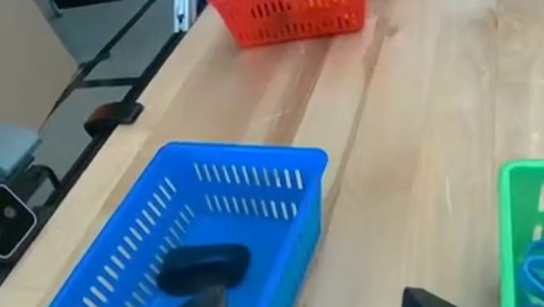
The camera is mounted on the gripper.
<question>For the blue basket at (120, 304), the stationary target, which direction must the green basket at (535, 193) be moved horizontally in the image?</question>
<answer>left</answer>
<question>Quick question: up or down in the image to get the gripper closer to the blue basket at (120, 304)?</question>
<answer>down</answer>
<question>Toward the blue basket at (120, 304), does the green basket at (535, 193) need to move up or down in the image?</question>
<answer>down</answer>
